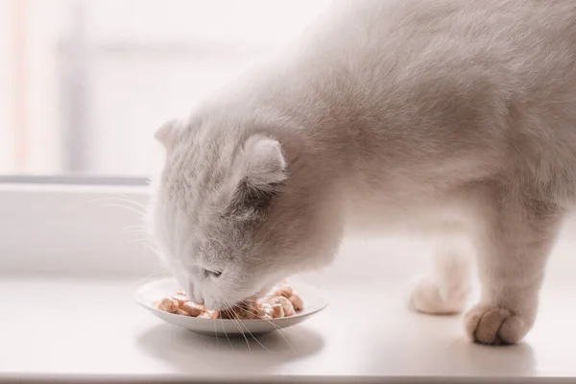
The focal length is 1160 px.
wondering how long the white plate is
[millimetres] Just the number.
146
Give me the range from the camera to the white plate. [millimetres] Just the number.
870
